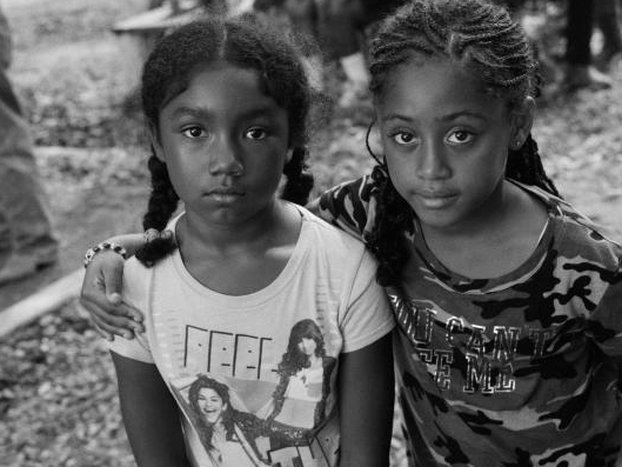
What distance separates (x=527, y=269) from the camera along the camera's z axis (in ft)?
4.92

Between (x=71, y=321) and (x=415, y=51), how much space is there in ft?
9.90

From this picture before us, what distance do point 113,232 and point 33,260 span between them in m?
0.52

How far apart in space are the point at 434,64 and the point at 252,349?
0.52m

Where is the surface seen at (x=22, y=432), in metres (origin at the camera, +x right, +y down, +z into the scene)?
(-1.00, 0.69, 3.50)

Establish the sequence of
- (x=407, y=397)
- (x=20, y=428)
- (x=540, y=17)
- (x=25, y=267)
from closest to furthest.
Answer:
(x=407, y=397) → (x=20, y=428) → (x=25, y=267) → (x=540, y=17)

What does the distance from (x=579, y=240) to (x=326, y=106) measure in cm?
52

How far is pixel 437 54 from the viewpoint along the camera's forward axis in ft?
4.84

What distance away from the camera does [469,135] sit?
58.4 inches

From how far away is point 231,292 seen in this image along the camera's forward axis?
1583 millimetres

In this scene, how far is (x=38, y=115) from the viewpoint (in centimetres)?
756

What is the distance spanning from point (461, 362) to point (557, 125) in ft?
15.4

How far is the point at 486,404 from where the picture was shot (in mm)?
1586

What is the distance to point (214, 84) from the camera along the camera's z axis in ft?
4.97

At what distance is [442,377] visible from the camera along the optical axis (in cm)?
160

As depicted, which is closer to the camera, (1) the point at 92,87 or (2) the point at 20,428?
(2) the point at 20,428

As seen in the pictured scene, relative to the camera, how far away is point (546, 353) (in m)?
1.53

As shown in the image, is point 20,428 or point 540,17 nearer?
point 20,428

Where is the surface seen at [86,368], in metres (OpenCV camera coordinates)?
(-0.86, 0.52, 3.86)

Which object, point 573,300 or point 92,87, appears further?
point 92,87

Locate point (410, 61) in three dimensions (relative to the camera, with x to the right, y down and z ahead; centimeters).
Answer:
(15, -26, 150)

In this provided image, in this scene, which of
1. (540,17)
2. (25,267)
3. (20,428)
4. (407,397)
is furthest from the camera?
(540,17)

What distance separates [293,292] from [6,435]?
7.44 ft
